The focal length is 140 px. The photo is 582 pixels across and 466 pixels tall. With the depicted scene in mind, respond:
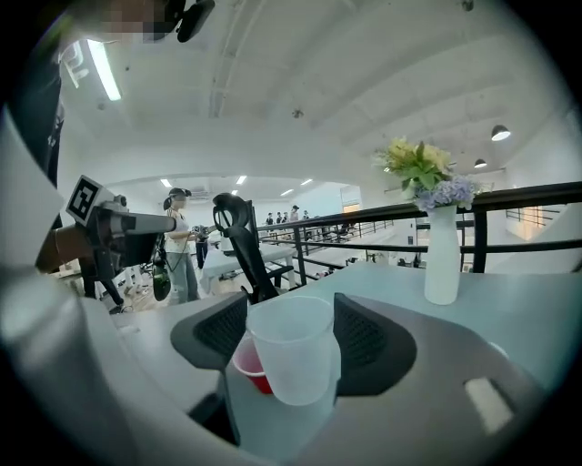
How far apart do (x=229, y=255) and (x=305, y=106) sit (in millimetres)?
3368

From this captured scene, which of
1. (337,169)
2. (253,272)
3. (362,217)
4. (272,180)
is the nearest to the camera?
(253,272)

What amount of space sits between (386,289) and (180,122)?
12.145 feet

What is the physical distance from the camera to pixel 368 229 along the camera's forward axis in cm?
497.4

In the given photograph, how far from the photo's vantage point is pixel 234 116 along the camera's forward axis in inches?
92.52

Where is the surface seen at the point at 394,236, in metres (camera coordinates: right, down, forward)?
(4.657, 0.343, 5.477)

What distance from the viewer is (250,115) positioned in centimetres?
244.2

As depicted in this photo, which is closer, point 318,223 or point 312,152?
point 318,223

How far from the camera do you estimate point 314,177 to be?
3.944 metres

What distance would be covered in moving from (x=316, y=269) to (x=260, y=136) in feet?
11.506

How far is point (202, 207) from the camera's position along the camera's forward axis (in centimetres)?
479.6

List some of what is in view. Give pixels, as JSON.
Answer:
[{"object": "translucent cup", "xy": [293, 350]}]

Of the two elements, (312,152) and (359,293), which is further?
(312,152)

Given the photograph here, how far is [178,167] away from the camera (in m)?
2.090

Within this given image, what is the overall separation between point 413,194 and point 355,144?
498.6 cm

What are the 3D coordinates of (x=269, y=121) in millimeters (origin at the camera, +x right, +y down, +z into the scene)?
(-543, -2561, 2792)

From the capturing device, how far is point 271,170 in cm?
320.0

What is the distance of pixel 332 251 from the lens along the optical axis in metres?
3.970
